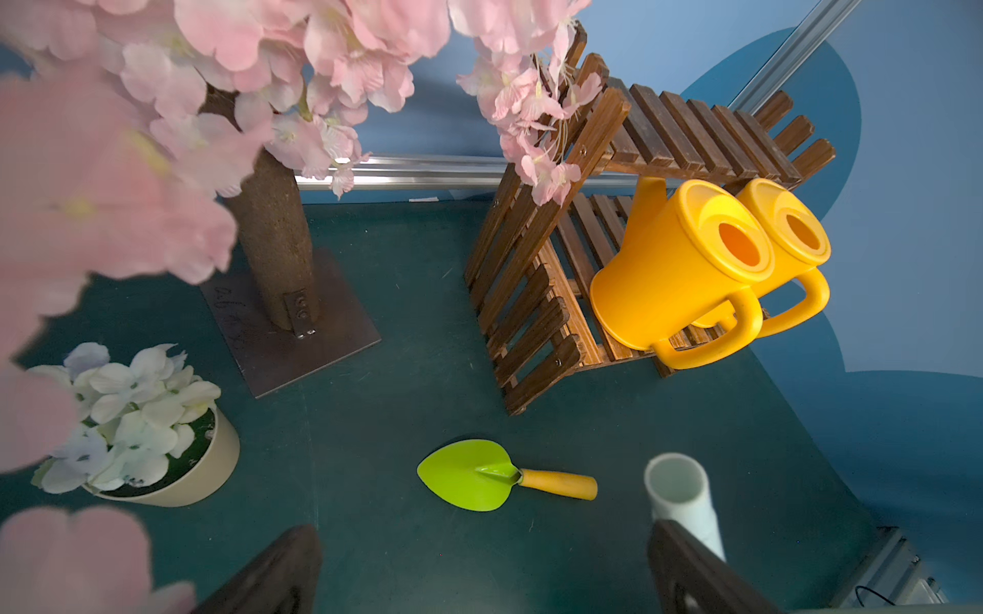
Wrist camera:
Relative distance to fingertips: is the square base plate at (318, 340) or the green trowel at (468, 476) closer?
the green trowel
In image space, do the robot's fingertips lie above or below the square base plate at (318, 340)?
below
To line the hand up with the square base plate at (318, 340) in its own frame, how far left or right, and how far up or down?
left: 0.185 m, down: 0.098 m
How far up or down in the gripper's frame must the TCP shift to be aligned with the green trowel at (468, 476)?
down: 0.203 m
